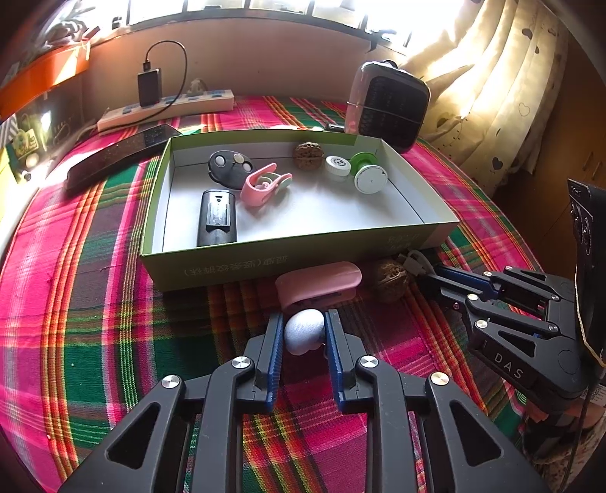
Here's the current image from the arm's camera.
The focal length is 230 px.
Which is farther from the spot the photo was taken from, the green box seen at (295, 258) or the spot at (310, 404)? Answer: Comparing the green box seen at (295, 258) with the spot at (310, 404), the object at greater depth is the green box seen at (295, 258).
